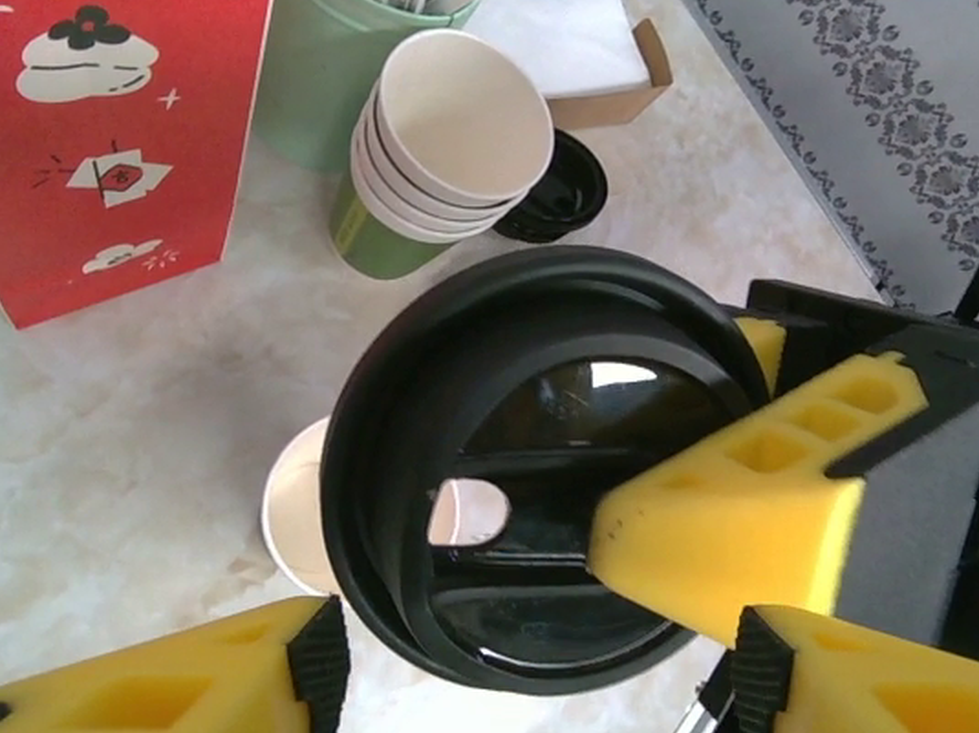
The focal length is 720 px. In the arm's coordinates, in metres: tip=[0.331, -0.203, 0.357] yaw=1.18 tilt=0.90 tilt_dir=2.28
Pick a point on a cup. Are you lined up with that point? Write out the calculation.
Cup: pixel (465, 125)
Going straight down, the gripper lands at: (444, 628)
Gap right in the picture ≈ 0.073 m
Gap up in the picture ≈ 0.244 m
Picture right, in the arm's axes = (cos(yaw), sin(yaw)) = (cos(1.18), sin(1.18)) = (0.381, 0.925)
Picture up, in the arm's axes = (-sin(yaw), cos(yaw)) = (-0.925, 0.381)
Move = gap right × picture right + gap up × picture up = 0.073 × (0.381, 0.925) + 0.244 × (-0.925, 0.381) = (-0.198, 0.160) m
New position = tip + move = (0.331, -0.203) + (-0.198, 0.160) = (0.133, -0.043) m
Distance to move = √((-0.198)² + 0.160²) = 0.255 m
Lined up (within 0.02 m)? 0.255 ≥ 0.02, so no
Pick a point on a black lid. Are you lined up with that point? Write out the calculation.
Black lid: pixel (551, 371)
Going straight down, the gripper lands at: (444, 628)
Gap right in the picture ≈ 0.006 m
Gap up in the picture ≈ 0.039 m
Picture right, in the arm's axes = (cos(yaw), sin(yaw)) = (cos(1.18), sin(1.18)) = (0.381, 0.925)
Picture up, in the arm's axes = (-sin(yaw), cos(yaw)) = (-0.925, 0.381)
Move = gap right × picture right + gap up × picture up = 0.006 × (0.381, 0.925) + 0.039 × (-0.925, 0.381) = (-0.034, 0.020) m
New position = tip + move = (0.331, -0.203) + (-0.034, 0.020) = (0.297, -0.183) m
Distance to move = √((-0.034)² + 0.020²) = 0.039 m
Lined up (within 0.02 m)? 0.039 ≥ 0.02, so no
